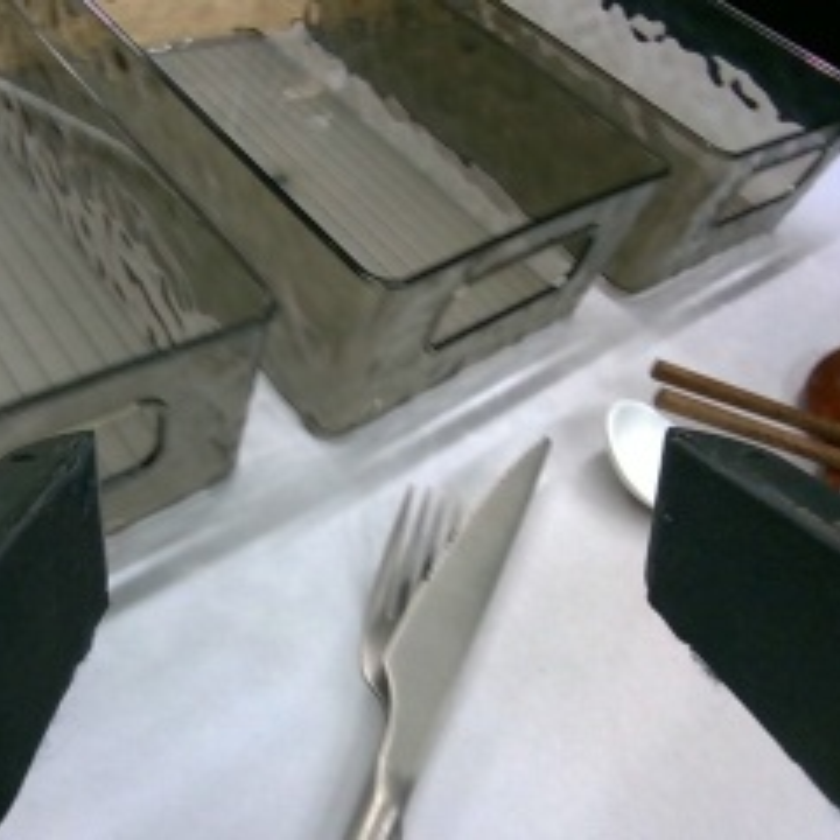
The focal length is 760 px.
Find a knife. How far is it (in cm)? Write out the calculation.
Location: (425, 656)
Opposite edges: (405, 620), (467, 644)
Size in pixels = sqrt((467 - 405)^2 + (644 - 620)^2) = 66 px
Actual size: about 1.9 cm
Depth = focal length * actual size / size in pixels = 760 * 1.9 / 66 = 21.9 cm
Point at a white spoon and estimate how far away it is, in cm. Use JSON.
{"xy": [642, 428], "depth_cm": 27.9}
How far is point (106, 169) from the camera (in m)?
0.25
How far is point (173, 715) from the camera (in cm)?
20.3
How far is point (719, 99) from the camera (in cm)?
40.9
